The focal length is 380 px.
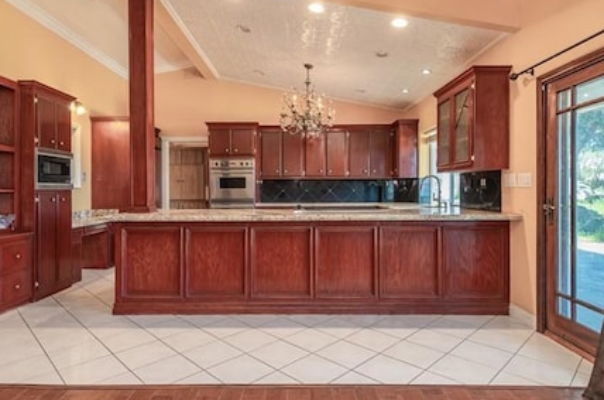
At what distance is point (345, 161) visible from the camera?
6619 millimetres

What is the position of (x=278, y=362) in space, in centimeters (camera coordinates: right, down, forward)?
(-14, 103, 248)

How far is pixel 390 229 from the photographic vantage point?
11.3 feet

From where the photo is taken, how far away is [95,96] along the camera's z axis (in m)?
5.72

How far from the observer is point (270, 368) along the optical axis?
2.40m

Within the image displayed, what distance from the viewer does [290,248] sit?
3476mm

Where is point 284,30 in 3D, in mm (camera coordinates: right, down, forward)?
(-189, -1891, 4244)

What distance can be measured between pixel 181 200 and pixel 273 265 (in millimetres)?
4418

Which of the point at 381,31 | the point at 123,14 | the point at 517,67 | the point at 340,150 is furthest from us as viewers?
the point at 340,150

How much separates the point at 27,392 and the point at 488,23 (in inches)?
160

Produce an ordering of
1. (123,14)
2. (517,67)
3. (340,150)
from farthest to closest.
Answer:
1. (340,150)
2. (123,14)
3. (517,67)

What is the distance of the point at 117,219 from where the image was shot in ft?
11.2

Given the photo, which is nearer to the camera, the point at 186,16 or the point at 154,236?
the point at 154,236

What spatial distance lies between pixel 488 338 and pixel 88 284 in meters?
4.25

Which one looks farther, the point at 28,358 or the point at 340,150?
the point at 340,150

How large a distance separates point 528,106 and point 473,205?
1.29 metres

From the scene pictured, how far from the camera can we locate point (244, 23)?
168 inches

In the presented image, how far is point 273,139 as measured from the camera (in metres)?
6.65

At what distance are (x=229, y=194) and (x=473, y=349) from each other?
4.77 metres

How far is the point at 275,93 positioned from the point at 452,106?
3840 millimetres

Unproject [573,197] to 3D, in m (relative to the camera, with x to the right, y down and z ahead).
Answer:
(1.95, -0.02, 2.67)

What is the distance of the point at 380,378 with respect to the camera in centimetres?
225

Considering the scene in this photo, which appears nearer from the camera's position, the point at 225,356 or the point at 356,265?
the point at 225,356
